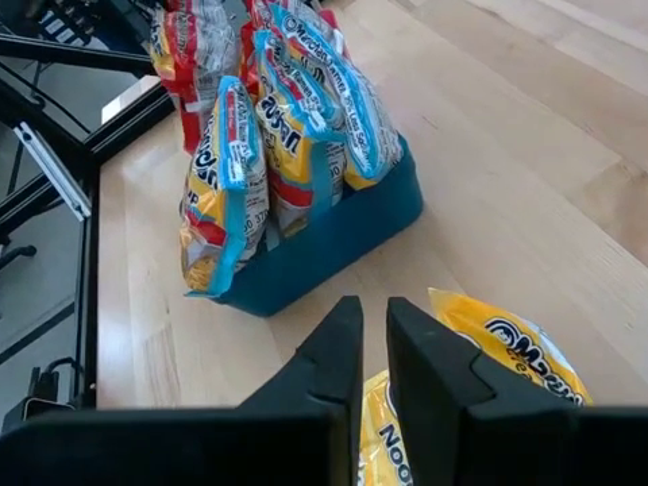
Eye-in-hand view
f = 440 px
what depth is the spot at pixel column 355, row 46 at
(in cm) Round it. I'd say 52 cm.
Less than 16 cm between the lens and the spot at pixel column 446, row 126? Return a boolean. False
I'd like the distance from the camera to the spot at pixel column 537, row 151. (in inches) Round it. The spot at pixel column 537, row 151 sits about 13 in away.
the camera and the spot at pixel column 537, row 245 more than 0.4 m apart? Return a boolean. False
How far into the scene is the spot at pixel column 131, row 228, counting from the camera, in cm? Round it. Looks like 54 cm.
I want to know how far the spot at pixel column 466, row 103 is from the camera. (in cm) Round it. The camera is 39 cm from the spot at pixel column 466, row 103.
